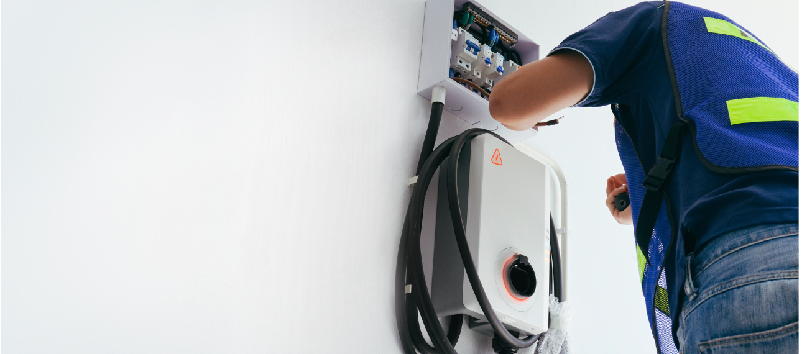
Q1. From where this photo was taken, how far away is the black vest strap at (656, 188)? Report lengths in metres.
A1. About 1.190 metres.

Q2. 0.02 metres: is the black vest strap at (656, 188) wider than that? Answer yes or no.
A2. Yes.

